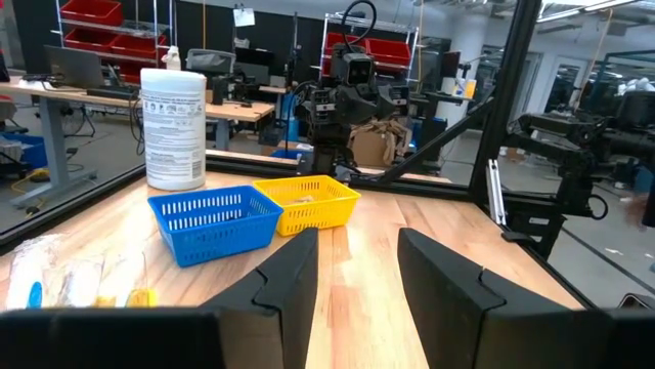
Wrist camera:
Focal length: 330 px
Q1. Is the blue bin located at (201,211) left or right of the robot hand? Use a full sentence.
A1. In this image, the blue bin located at (201,211) sits on the gripper's left.

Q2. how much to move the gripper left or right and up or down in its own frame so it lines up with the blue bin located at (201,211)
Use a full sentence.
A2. It's 20.4 centimeters left and 14.6 centimeters down in the gripper's frame.

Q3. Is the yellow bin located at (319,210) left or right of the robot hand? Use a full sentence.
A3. In this image, the yellow bin located at (319,210) sits on the gripper's left.

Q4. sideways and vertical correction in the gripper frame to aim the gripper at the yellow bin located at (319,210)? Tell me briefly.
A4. The gripper should go 2.8 centimeters left and 15.5 centimeters down.

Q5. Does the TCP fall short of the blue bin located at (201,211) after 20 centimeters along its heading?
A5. Yes

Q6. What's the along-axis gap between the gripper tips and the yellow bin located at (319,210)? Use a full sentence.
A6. In the gripper's forward direction, the gap from the tips to the yellow bin located at (319,210) measures 37.9 centimeters.

